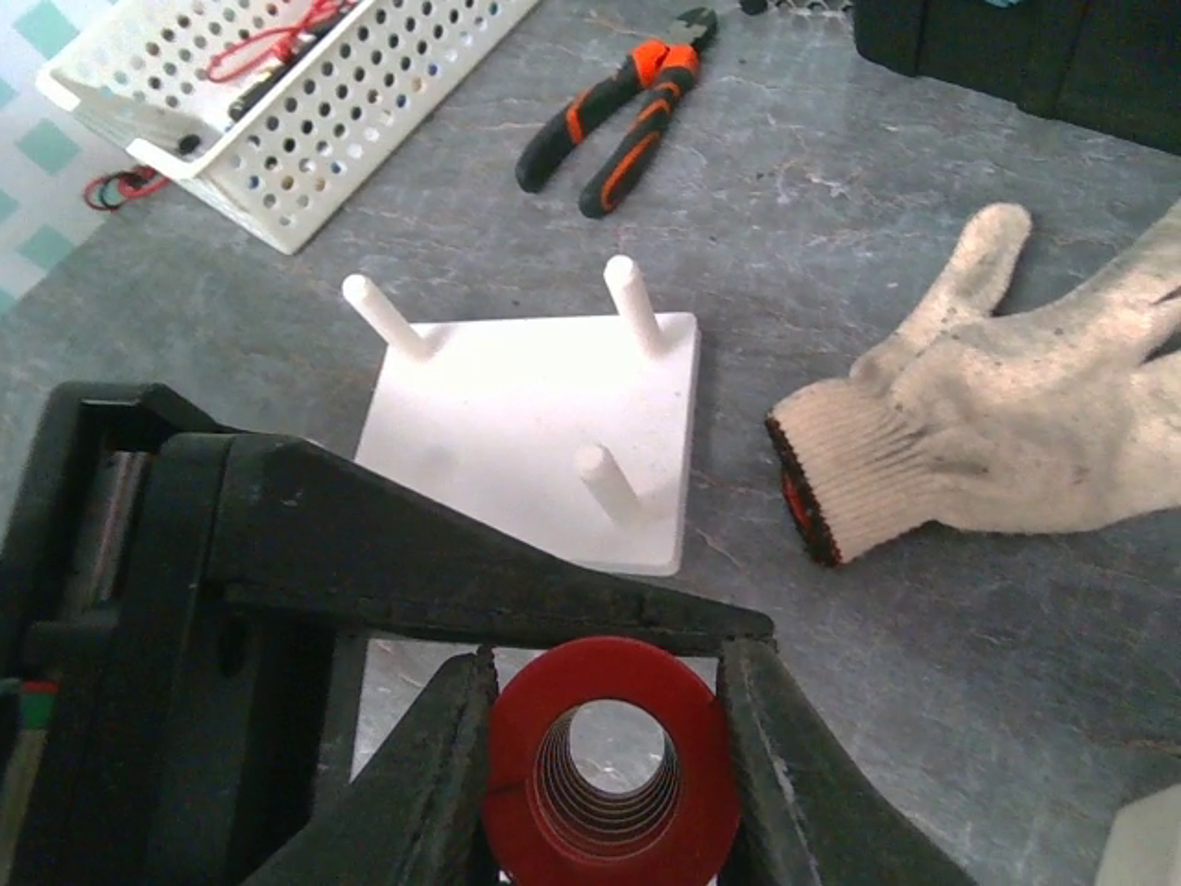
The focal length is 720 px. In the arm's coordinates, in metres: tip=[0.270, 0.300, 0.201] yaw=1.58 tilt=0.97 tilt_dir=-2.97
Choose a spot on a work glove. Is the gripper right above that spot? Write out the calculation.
Work glove: pixel (1023, 423)
Going straight down, the gripper lands at: (592, 687)
Offset right in the image ~ 0.120 m
Offset up in the image ~ 0.109 m
Image right, in the arm's axes = (cos(yaw), sin(yaw)) = (cos(1.58), sin(1.58)) = (-0.009, 1.000)
Image up, in the arm's axes = (-sin(yaw), cos(yaw)) = (-1.000, -0.009)
Move = offset right * image right + offset up * image up = 0.120 * (-0.009, 1.000) + 0.109 * (-1.000, -0.009) = (-0.110, 0.119) m
New position = tip + move = (0.270, 0.300) + (-0.110, 0.119) = (0.160, 0.419) m
Distance to move = sqrt((-0.110)**2 + 0.119**2) = 0.162 m
Lined up (within 0.02 m)? 0.162 >= 0.02, so no
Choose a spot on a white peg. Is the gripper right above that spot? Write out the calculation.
White peg: pixel (366, 299)
Going straight down, the gripper lands at: (592, 687)
Offset right in the image ~ -0.129 m
Offset up in the image ~ 0.181 m
Image right, in the arm's axes = (cos(yaw), sin(yaw)) = (cos(1.58), sin(1.58)) = (-0.009, 1.000)
Image up, in the arm's axes = (-sin(yaw), cos(yaw)) = (-1.000, -0.009)
Move = offset right * image right + offset up * image up = -0.129 * (-0.009, 1.000) + 0.181 * (-1.000, -0.009) = (-0.180, -0.131) m
New position = tip + move = (0.270, 0.300) + (-0.180, -0.131) = (0.090, 0.169) m
Distance to move = sqrt((-0.180)**2 + (-0.131)**2) = 0.223 m
Lined up (within 0.02 m)? 0.223 >= 0.02, so no
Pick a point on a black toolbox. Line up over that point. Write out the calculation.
Black toolbox: pixel (1089, 63)
Going straight down, the gripper lands at: (592, 687)
Offset right in the image ~ 0.179 m
Offset up in the image ~ 0.260 m
Image right, in the arm's axes = (cos(yaw), sin(yaw)) = (cos(1.58), sin(1.58)) = (-0.009, 1.000)
Image up, in the arm's axes = (-sin(yaw), cos(yaw)) = (-1.000, -0.009)
Move = offset right * image right + offset up * image up = 0.179 * (-0.009, 1.000) + 0.260 * (-1.000, -0.009) = (-0.262, 0.177) m
New position = tip + move = (0.270, 0.300) + (-0.262, 0.177) = (0.008, 0.477) m
Distance to move = sqrt((-0.262)**2 + 0.177**2) = 0.316 m
Lined up before the move (within 0.02 m)? 0.316 >= 0.02, so no
